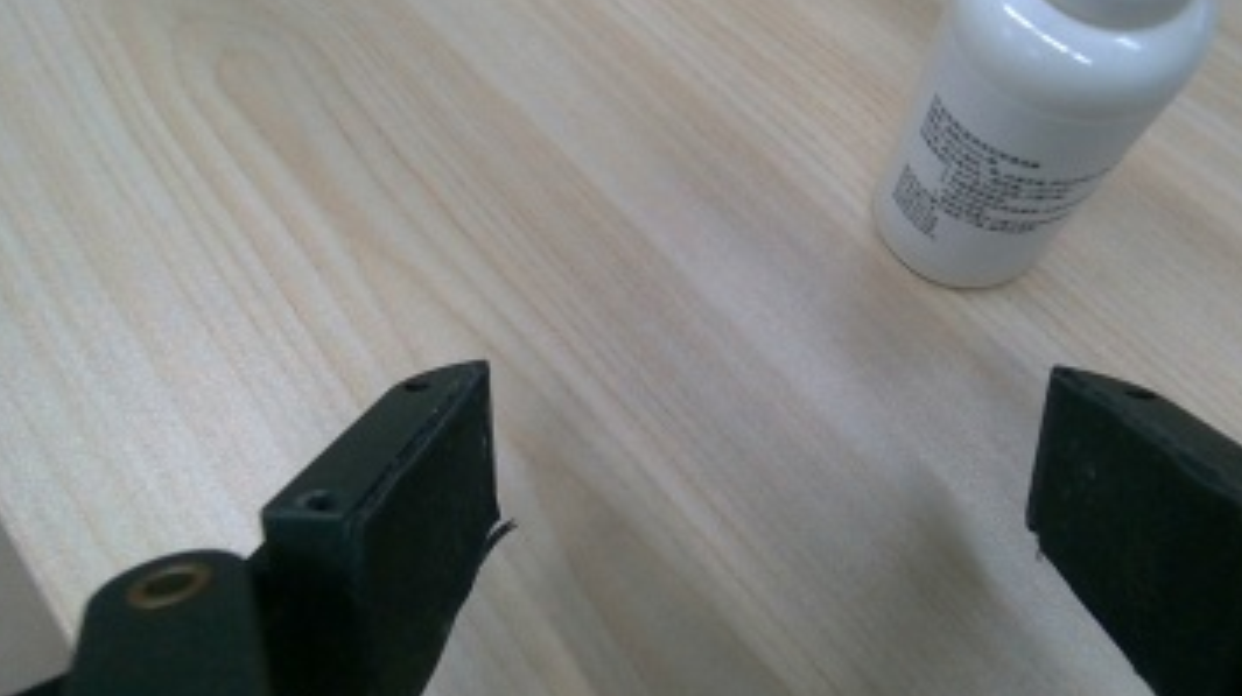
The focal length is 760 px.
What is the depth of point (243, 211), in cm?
13.6
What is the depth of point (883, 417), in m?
0.122
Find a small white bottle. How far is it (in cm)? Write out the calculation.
Location: (1079, 22)
Edges: (935, 47), (1145, 127)
Span in the image = √((1145 - 935)² + (127 - 47)²) = 225 px
Real span ≈ 2.7 cm
Depth = focal length × real span / span in the image = 760 × 2.7 / 225 = 9.1 cm
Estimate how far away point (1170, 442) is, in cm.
7.1
